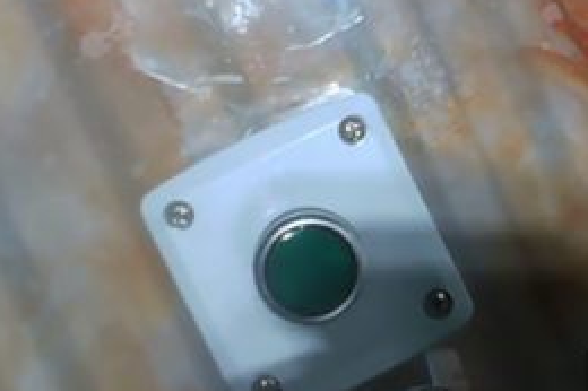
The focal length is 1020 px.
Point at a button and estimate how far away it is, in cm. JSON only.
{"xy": [308, 267], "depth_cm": 26.5}
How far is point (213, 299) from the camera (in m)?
0.271
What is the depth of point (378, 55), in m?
0.347
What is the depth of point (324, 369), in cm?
27.4
